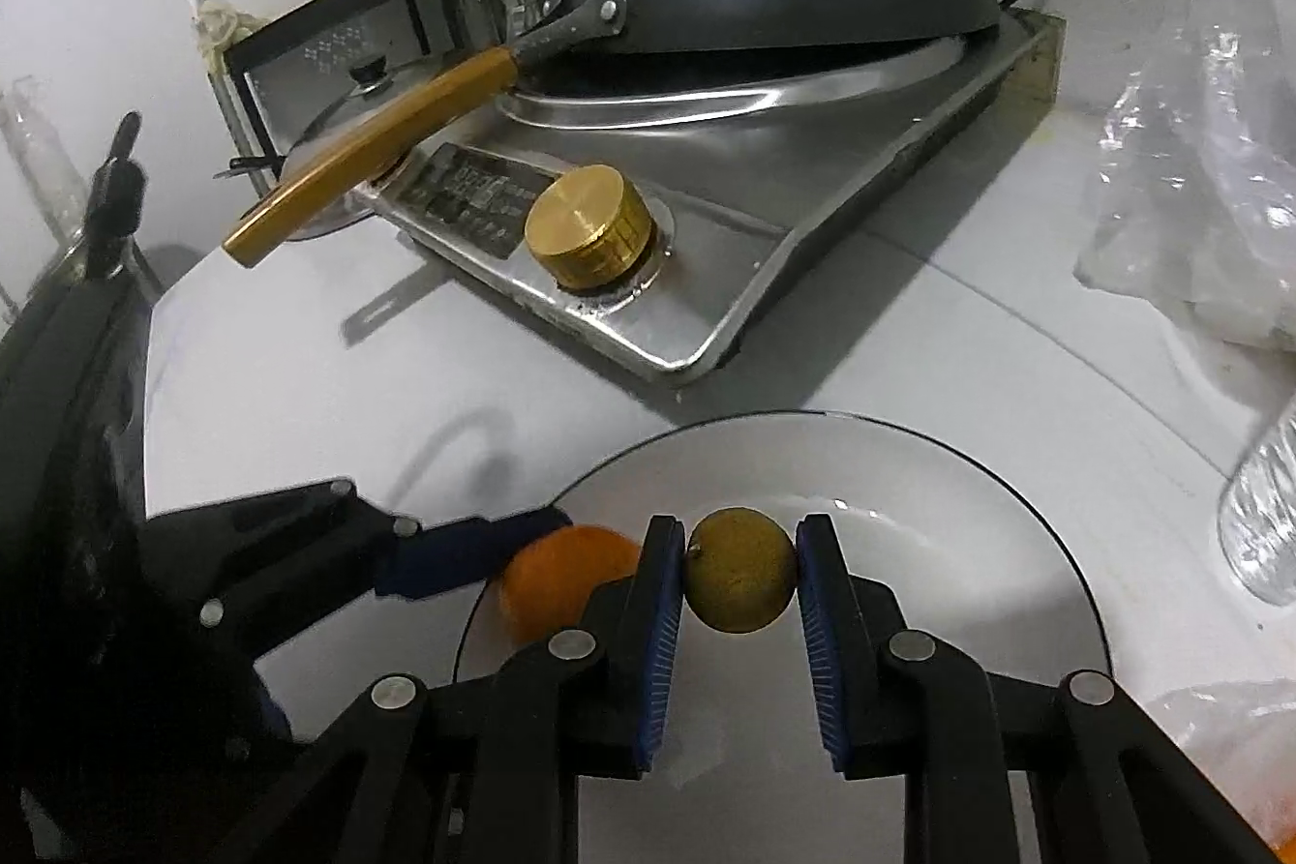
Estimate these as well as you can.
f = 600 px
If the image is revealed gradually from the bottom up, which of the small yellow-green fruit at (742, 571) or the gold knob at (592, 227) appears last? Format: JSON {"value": "the gold knob"}
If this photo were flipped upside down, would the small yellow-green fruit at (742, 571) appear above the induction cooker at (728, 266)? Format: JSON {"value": "yes"}
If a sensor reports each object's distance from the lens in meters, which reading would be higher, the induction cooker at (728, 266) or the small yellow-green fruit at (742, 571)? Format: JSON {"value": "the induction cooker"}
